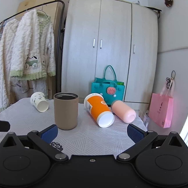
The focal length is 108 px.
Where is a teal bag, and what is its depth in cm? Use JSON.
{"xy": [107, 90], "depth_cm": 90.9}
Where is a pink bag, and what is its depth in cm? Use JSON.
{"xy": [160, 110], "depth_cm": 82.3}
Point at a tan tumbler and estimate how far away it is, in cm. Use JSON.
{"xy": [66, 110], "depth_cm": 29.3}
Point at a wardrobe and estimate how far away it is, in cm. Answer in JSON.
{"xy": [105, 50], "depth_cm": 99.3}
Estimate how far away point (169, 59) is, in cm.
79.9
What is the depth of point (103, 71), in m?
1.060
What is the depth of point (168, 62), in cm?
82.8
